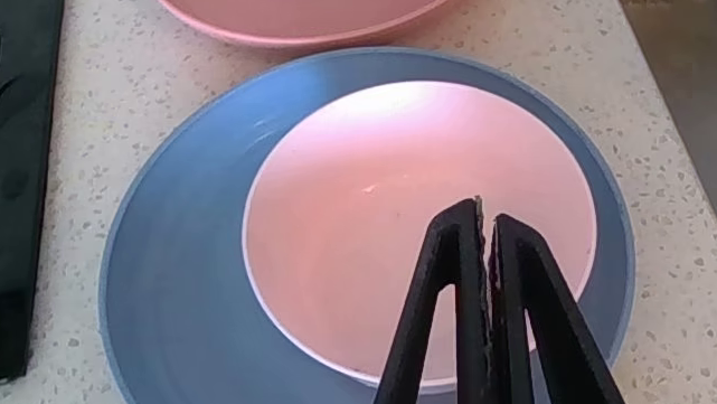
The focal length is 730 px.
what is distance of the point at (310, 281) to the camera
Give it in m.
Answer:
0.275
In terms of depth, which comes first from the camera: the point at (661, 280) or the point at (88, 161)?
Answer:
point at (661, 280)
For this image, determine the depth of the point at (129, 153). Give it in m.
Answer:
0.339
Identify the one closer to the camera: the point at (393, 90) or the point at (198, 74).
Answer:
point at (393, 90)
